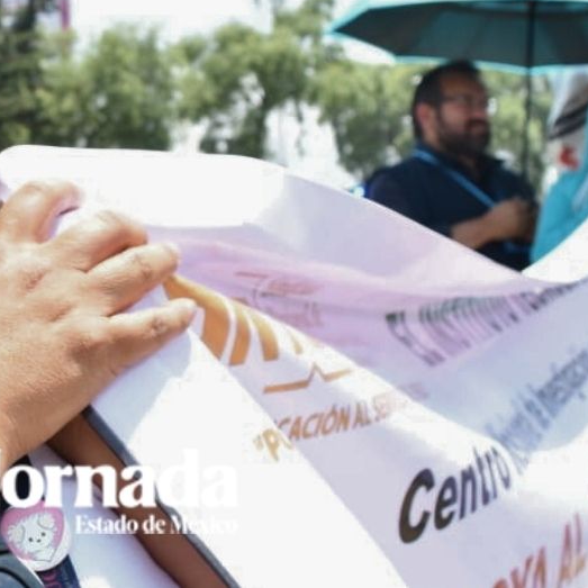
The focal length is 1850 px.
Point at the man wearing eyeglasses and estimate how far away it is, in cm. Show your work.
Position in the image: (458, 170)
Edges: (423, 75), (504, 264)
Span in pixels = sqrt((504 - 423)^2 + (264 - 75)^2) = 206 px
Physical span: about 46.7 cm
Depth = focal length * physical span / span in pixels = 1850 * 46.7 / 206 = 419.4 cm
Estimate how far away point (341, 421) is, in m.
1.888
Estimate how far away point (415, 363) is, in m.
2.142
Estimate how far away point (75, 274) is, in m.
1.607
